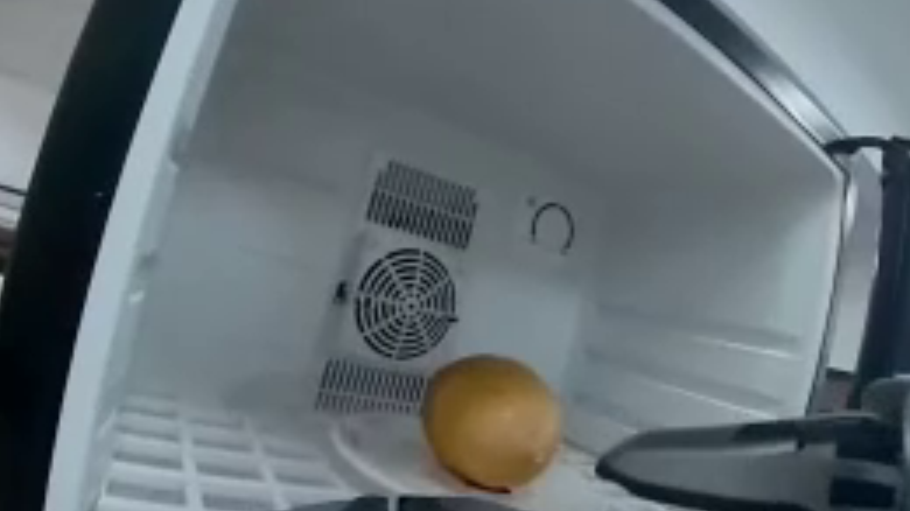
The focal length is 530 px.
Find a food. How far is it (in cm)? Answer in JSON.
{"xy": [491, 411], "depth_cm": 25.1}
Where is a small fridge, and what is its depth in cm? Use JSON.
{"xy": [390, 113], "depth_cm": 37.7}
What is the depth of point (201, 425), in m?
0.27
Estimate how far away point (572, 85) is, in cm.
29.1
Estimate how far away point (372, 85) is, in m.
0.36
